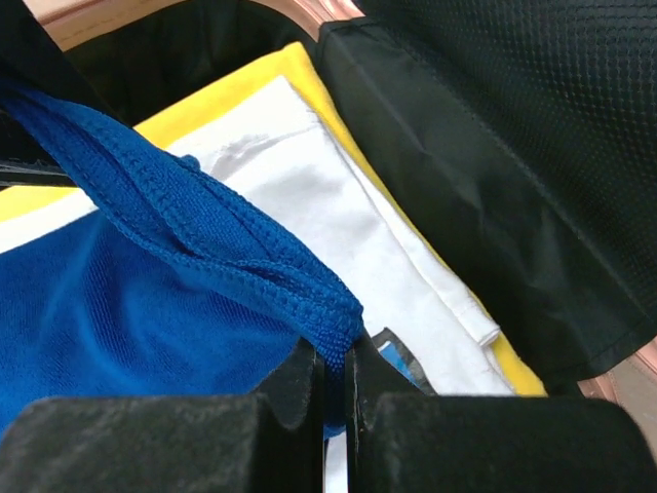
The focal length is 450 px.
Quick one: depth of the point at (6,34)? Use inches.
=> 4.8in
What depth would a depth sensor at the camera report for the point at (626,317)? Use inches.
=> 8.8in
The point at (591,29) — depth? Use inches.
=> 7.1in
